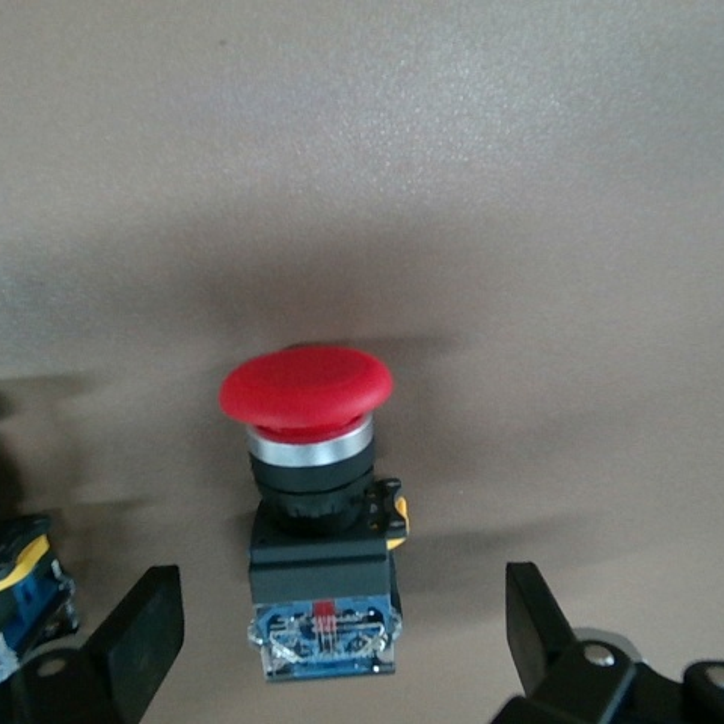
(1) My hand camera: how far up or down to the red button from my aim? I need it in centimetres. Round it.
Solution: 6 cm up
